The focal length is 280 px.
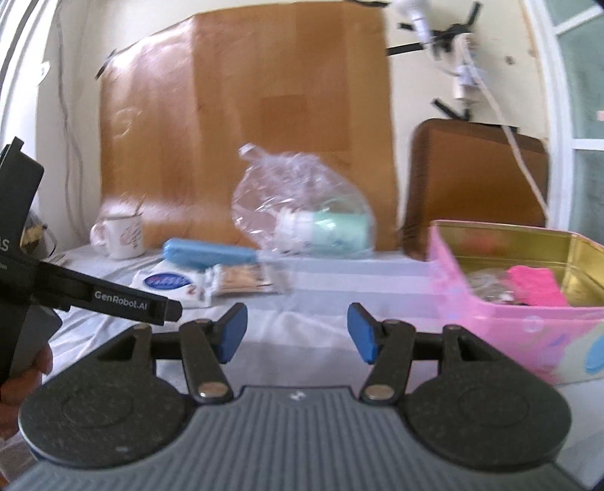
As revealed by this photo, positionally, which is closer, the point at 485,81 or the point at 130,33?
the point at 485,81

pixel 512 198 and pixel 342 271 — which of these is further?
pixel 512 198

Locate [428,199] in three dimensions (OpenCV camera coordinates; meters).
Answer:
(0.264, -0.084, 0.508)

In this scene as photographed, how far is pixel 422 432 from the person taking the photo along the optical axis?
41 millimetres

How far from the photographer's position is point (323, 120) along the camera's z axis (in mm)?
518

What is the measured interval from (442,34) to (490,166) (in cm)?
29.7

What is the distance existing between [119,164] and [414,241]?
0.751 metres

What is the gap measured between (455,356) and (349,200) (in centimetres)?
43.0

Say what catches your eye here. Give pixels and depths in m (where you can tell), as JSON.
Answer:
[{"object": "pink cloth", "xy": [536, 283]}, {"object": "pink tin", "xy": [510, 321], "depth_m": 0.134}]

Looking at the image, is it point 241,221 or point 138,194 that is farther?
point 138,194

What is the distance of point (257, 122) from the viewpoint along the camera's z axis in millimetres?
537

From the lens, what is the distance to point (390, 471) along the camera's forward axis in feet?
0.110

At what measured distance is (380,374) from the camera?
2.46 inches

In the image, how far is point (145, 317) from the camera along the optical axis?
14.5 cm

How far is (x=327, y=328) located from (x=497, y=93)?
60.8 cm

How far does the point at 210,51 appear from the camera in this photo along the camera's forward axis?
49.0 centimetres

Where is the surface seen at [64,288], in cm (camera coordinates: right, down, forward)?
(-11.9, 2.4, 10.7)

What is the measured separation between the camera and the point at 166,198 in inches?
24.72
